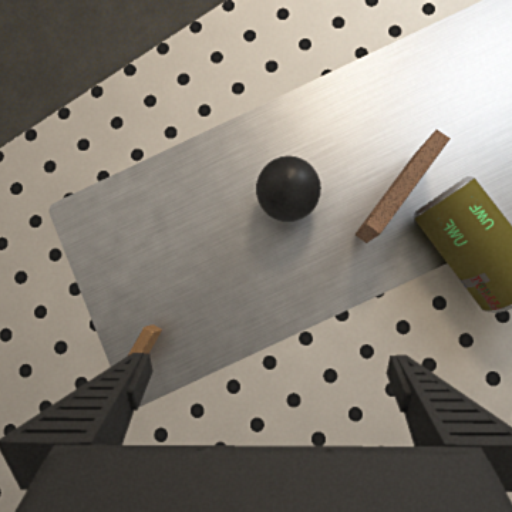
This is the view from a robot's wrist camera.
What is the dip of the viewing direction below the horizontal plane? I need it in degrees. 82
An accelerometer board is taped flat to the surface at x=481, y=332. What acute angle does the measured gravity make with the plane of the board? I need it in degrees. 90
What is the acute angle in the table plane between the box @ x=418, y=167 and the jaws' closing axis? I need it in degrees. 54
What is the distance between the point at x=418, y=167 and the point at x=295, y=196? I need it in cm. 11.8
